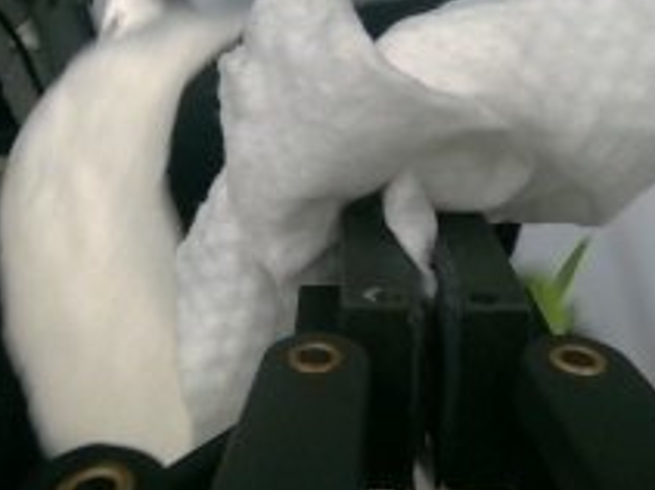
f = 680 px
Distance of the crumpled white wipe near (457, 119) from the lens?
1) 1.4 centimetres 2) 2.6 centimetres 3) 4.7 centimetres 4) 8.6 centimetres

4

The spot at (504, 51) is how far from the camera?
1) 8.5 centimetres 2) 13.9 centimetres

1

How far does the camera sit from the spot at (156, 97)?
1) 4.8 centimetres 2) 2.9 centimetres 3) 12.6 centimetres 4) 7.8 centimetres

3

